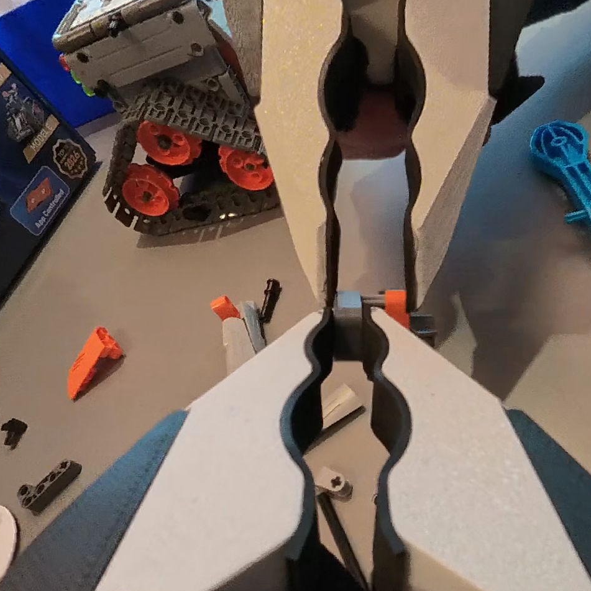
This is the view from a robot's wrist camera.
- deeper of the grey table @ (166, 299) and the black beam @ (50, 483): the grey table
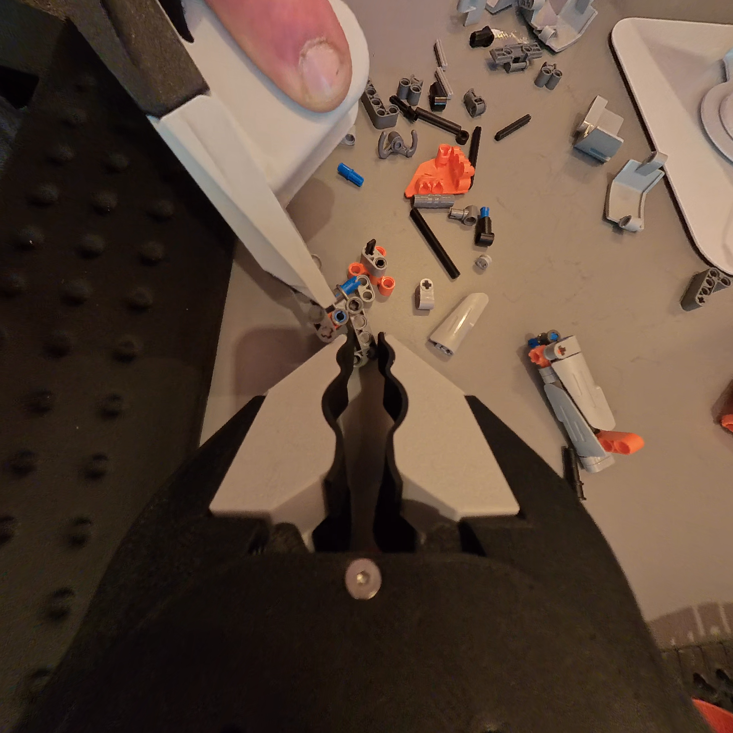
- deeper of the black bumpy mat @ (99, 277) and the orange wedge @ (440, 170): the orange wedge
